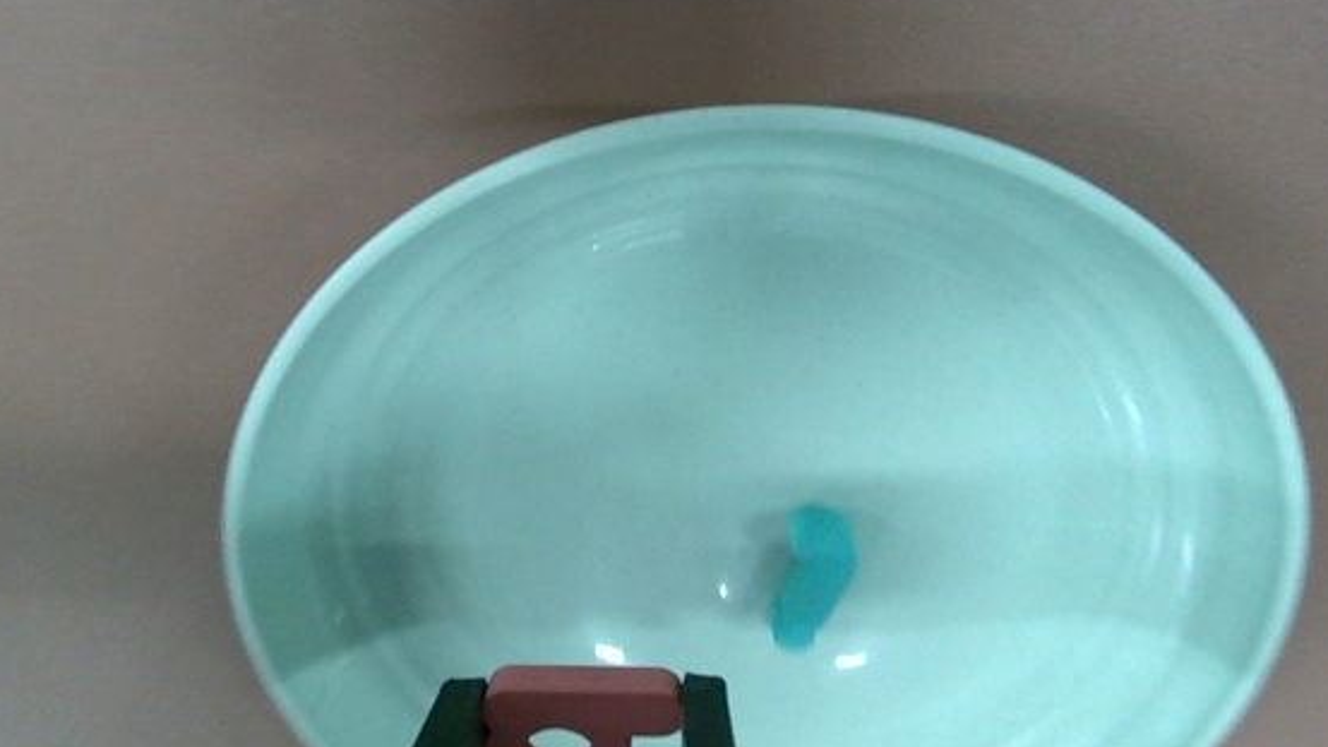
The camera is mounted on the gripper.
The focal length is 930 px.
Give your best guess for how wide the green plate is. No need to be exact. 0.18 metres
